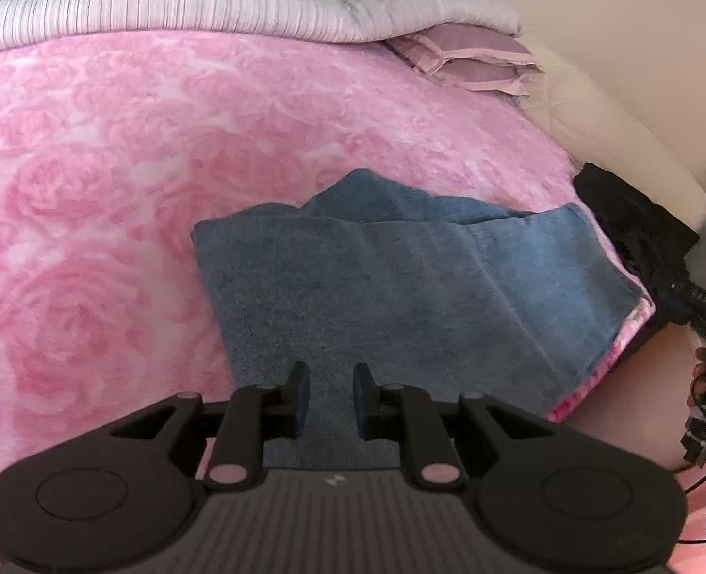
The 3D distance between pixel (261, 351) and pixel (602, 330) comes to thirty-seven centimetres.
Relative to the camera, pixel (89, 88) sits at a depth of thirty-three centimetres.
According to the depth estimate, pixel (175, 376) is eighteen centimetres from the camera.
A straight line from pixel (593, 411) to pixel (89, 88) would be one hundred thirty-two centimetres long.
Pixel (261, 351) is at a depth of twenty-one centimetres.
